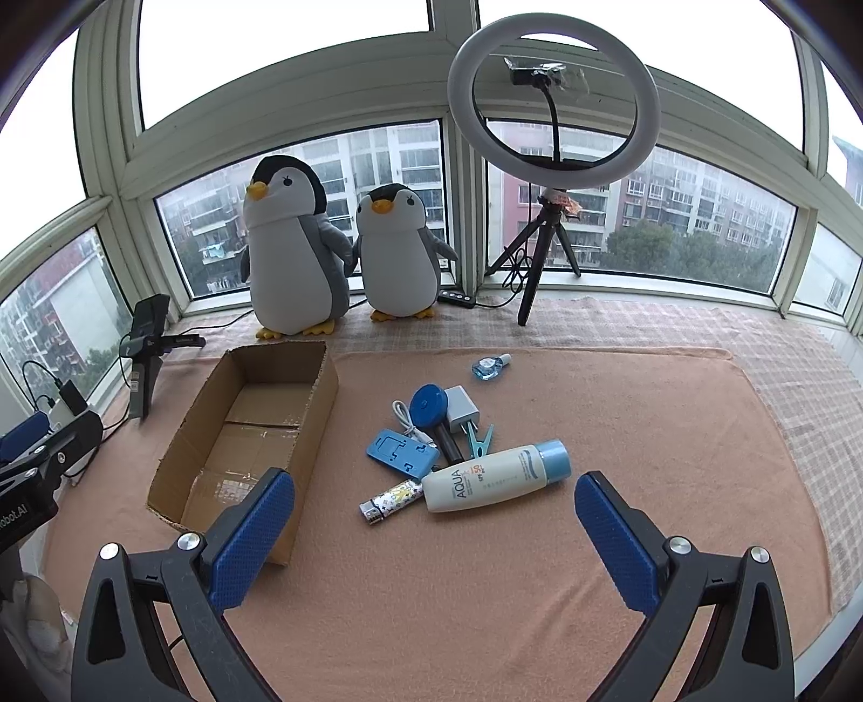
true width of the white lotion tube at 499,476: 5 cm
